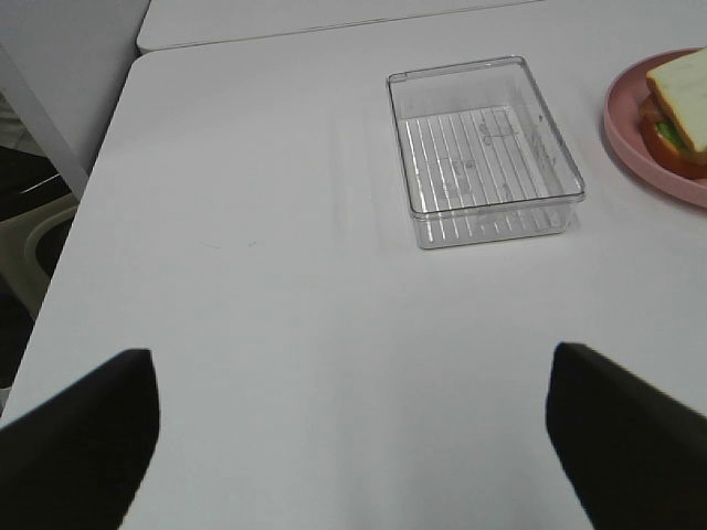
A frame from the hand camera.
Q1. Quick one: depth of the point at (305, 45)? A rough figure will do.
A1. It's about 67 cm away.

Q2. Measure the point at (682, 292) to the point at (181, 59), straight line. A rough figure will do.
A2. Estimated: 59 cm.

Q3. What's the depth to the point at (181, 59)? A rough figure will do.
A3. Maybe 68 cm.

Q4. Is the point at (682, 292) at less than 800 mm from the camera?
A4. yep

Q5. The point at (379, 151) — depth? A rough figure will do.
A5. Looks like 54 cm.

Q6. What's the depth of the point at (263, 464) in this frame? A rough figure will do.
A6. Approximately 35 cm.

